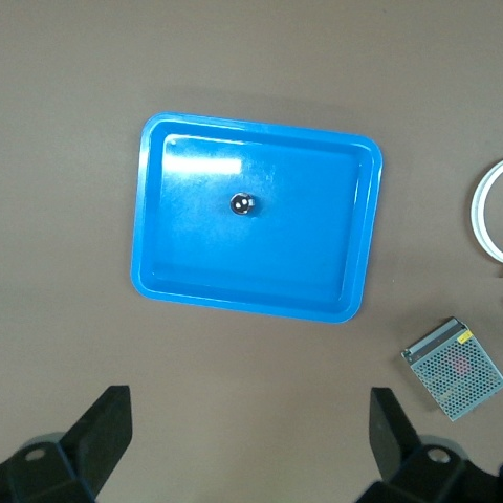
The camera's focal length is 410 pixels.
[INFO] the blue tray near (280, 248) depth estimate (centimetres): 60
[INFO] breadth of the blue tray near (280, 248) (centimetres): 33
